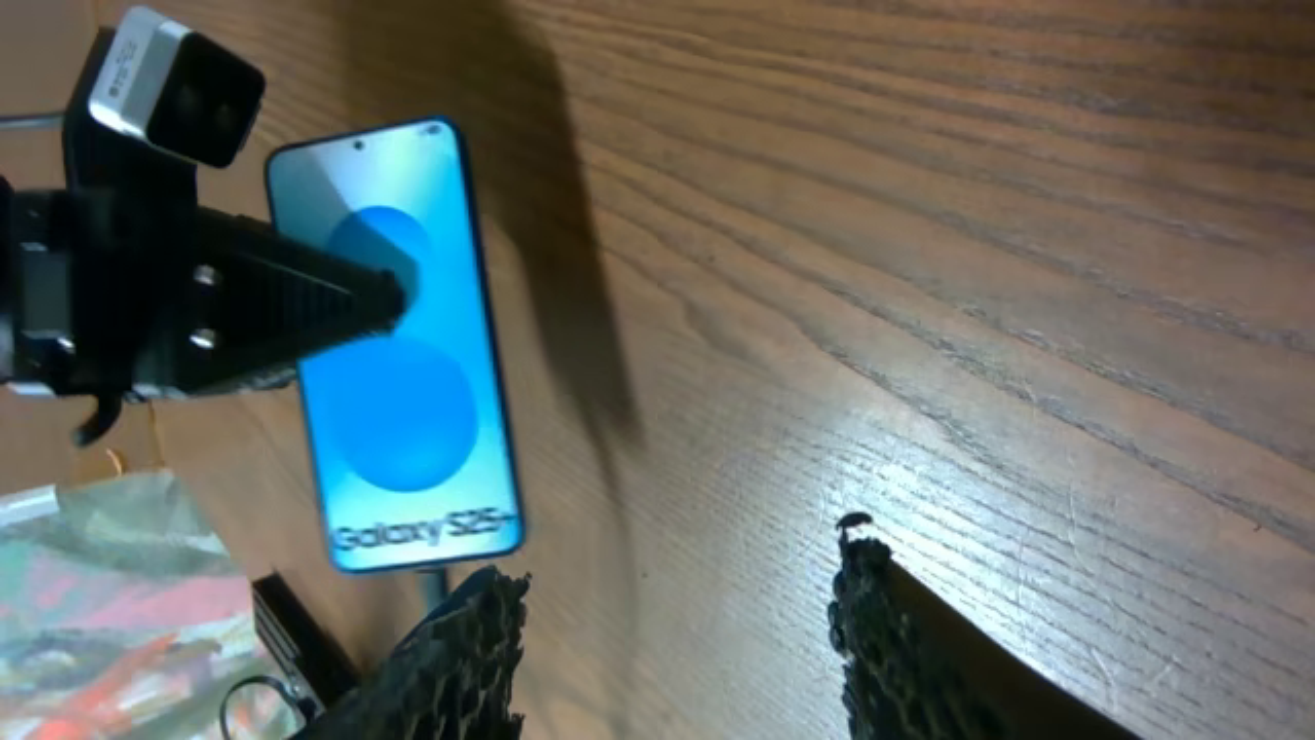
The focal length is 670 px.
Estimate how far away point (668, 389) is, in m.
0.243
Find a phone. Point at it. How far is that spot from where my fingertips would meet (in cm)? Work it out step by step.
Where the fingertips would meet: pixel (650, 612), depth ≈ 9.5 cm
Phone: pixel (372, 196), depth ≈ 23.6 cm
Ahead = object depth - fingertip depth = 23.6 - 9.5 = 14.1 cm
Right of the fingertips ≈ -9.9 cm
Down from the fingertips ≈ -9.5 cm
Distance = √(ahead² + right² + down²) = √(14.1² + (-9.9)² + (-9.5)²) = 19.7 cm
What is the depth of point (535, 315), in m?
0.285
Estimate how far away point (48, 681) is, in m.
0.856
